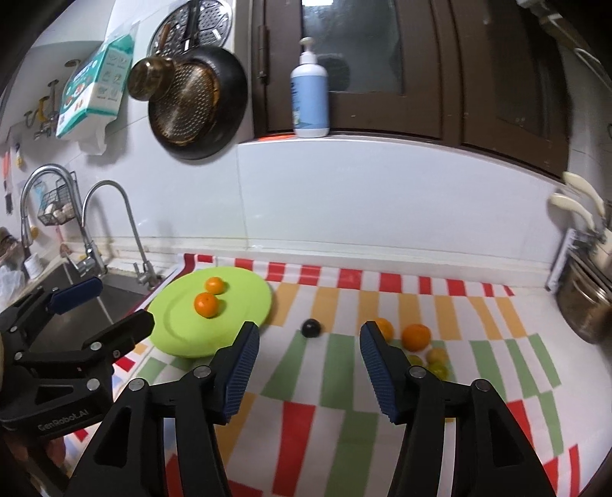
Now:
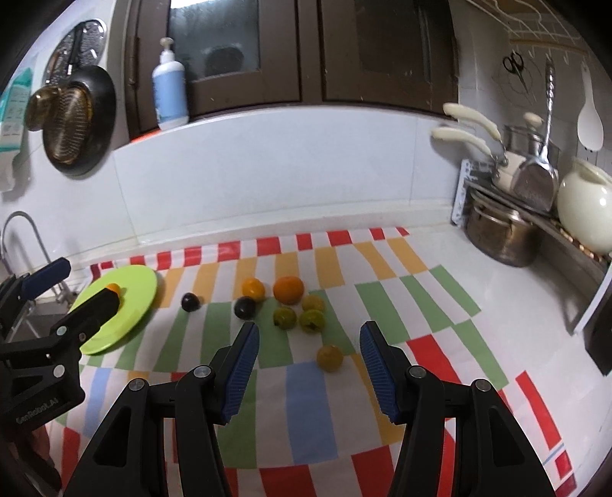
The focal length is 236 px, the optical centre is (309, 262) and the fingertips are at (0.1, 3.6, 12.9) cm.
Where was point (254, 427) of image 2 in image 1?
[368, 470]
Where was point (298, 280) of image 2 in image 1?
[427, 330]
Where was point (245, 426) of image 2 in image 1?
[351, 467]
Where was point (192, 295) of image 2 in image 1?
[315, 322]
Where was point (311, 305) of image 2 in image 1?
[438, 358]
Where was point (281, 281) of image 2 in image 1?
[413, 327]
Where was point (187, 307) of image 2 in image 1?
[307, 333]
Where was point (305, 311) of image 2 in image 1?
[430, 363]
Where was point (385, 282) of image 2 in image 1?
[493, 342]
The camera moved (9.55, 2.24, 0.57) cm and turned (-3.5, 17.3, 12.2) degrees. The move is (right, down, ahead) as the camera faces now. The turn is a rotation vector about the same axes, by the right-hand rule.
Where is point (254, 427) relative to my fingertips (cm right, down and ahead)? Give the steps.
Match in image 1: (368, 470)
Lens distortion: too large to triangulate
Depth: about 17.5 cm
Right of the camera: about -5.1 cm
Down from the camera: about 15.3 cm
From the fingertips = (right, down, depth) - fingertips = (-5.1, 15.3, 17.5) - (0.1, 3.6, 12.9) = (-5.2, 11.7, 4.6) cm
Between the fingers? no
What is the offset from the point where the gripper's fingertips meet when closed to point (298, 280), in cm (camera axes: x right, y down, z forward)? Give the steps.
Match in image 1: (427, 330)
Lens distortion: too large to triangulate
Depth: about 30.7 cm
Right of the camera = (x - centre x) * depth / focal length = (298 - 309) * 30.7 / 236 = -1.4 cm
Down from the camera = (y - centre y) * depth / focal length = (280 - 262) * 30.7 / 236 = 2.3 cm
From the fingertips = (right, down, depth) - fingertips = (-1.4, 2.3, 30.7) - (0.1, 3.6, 12.9) = (-1.5, -1.3, 17.8) cm
Between the fingers? no
